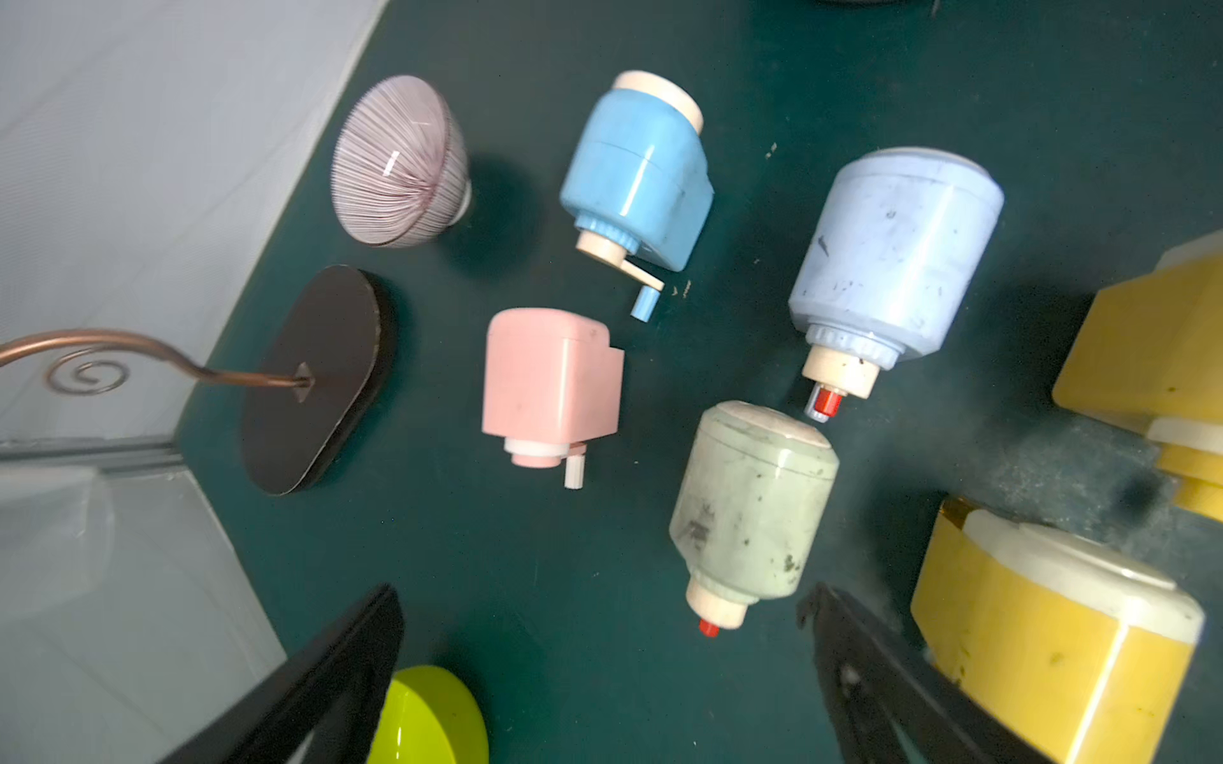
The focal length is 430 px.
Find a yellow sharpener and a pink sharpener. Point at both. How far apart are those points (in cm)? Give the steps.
Yellow sharpener: pixel (1059, 629), depth ≈ 12.6 cm
Pink sharpener: pixel (554, 367), depth ≈ 20.8 cm
Gap across the image ≈ 17.5 cm
Depth gap = 20.8 - 12.6 = 8.2 cm
Distance = √(gap across the image² + depth gap²) = √(17.5² + 8.2²) = 19.3 cm
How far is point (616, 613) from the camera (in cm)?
26.8
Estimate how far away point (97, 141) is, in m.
0.332
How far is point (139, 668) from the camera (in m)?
0.359
